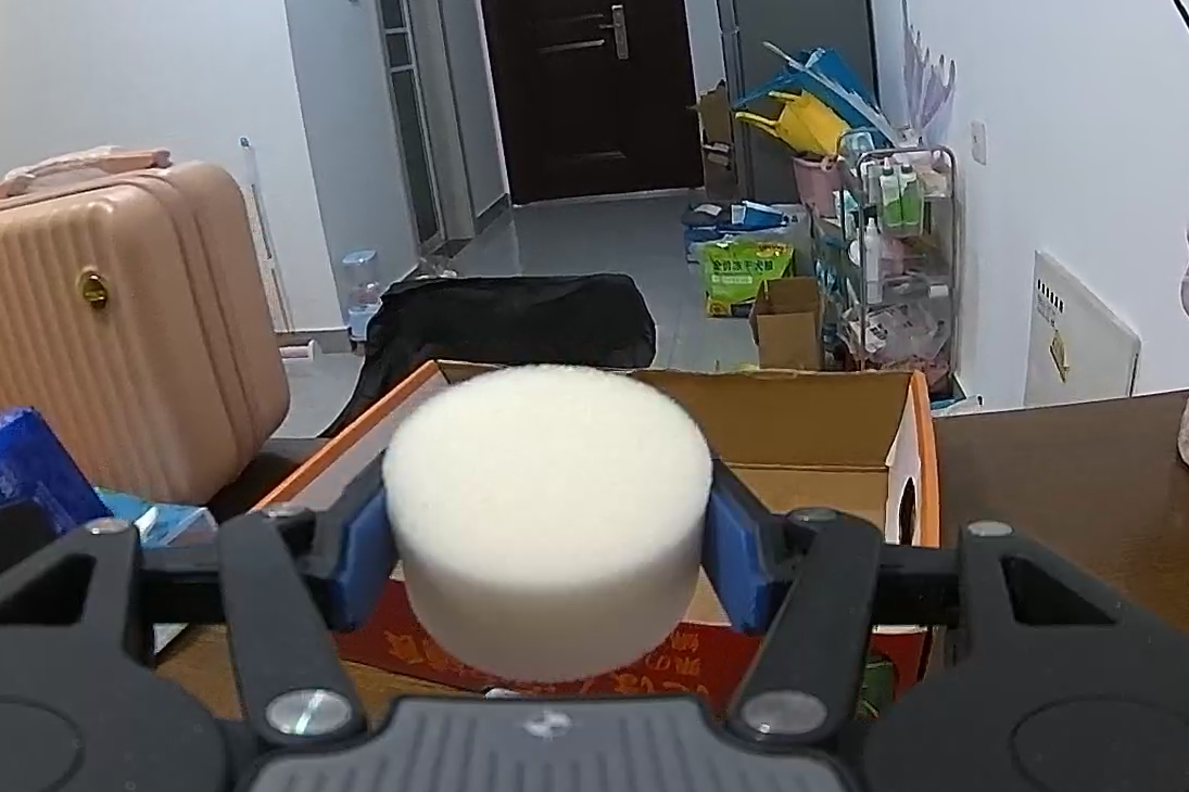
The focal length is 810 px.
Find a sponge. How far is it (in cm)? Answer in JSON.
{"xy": [545, 495], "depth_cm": 11.1}
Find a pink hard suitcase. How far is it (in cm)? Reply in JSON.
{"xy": [99, 289], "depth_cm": 45.7}
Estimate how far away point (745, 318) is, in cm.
258.1
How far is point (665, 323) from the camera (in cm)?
285.5
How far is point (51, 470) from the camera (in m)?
0.19
